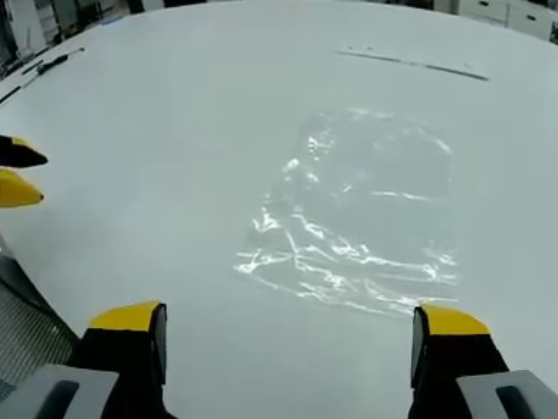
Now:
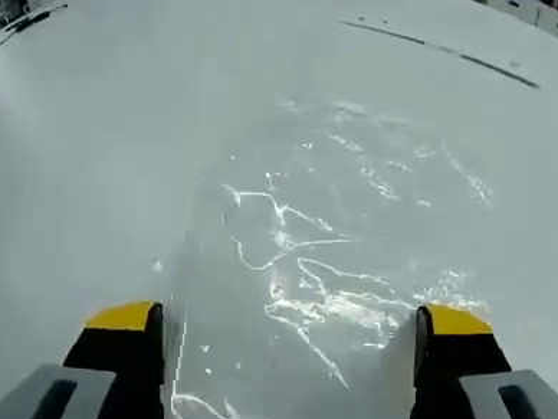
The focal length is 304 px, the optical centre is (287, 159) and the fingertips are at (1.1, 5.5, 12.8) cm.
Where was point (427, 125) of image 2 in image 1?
[404, 136]
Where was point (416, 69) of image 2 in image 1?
[391, 85]
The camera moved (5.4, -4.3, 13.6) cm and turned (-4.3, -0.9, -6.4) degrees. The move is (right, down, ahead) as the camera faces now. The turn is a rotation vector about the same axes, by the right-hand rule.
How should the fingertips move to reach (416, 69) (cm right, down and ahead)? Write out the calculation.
Same point in image 1: (391, 85)
Lens distortion: too large to triangulate
Depth ≈ 30.3 cm
Right of the camera ≈ 14.2 cm
Down from the camera ≈ -9.9 cm
Offset = (right, down, depth) − fingertips = (14.2, -9.9, 30.3) − (1.1, 5.5, 12.8) = (13.1, -15.4, 17.5) cm
Would the fingertips close on that exact spot? no
